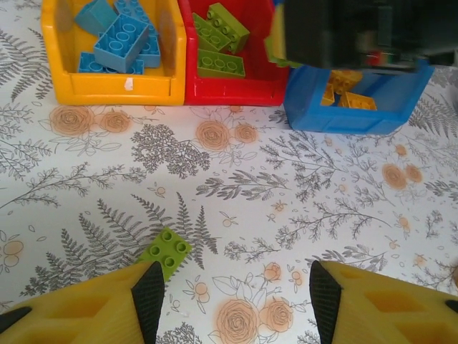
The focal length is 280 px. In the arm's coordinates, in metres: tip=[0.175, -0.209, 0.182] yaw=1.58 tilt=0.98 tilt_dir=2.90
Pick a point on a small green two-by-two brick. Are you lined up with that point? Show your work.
Small green two-by-two brick: at (166, 251)
Spot straight below the gripper: (169, 301)
Gap right in the image ≈ -0.007 m
Gap up in the image ≈ 0.039 m
Image right, in the arm's axes = (cos(yaw), sin(yaw)) = (cos(1.58), sin(1.58)) = (-0.009, 1.000)
Image up, in the arm's axes = (-sin(yaw), cos(yaw)) = (-1.000, -0.009)
Move = gap right · image right + gap up · image up = -0.007 · (-0.009, 1.000) + 0.039 · (-1.000, -0.009) = (-0.039, -0.007) m
New position = tip + move = (0.175, -0.209) + (-0.039, -0.007) = (0.136, -0.216) m
Distance to move = √((-0.039)² + (-0.007)²) = 0.040 m
Lined up (within 0.02 m)? 0.040 ≥ 0.02, so no
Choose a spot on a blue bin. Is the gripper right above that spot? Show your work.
Blue bin: at (343, 118)
Spot straight below the gripper: (169, 301)
Gap right in the image ≈ 0.181 m
Gap up in the image ≈ 0.194 m
Image right, in the arm's axes = (cos(yaw), sin(yaw)) = (cos(1.58), sin(1.58)) = (-0.009, 1.000)
Image up, in the arm's axes = (-sin(yaw), cos(yaw)) = (-1.000, -0.009)
Move = gap right · image right + gap up · image up = 0.181 · (-0.009, 1.000) + 0.194 · (-1.000, -0.009) = (-0.196, 0.179) m
New position = tip + move = (0.175, -0.209) + (-0.196, 0.179) = (-0.021, -0.030) m
Distance to move = √((-0.196)² + 0.179²) = 0.265 m
Lined up (within 0.02 m)? 0.265 ≥ 0.02, so no
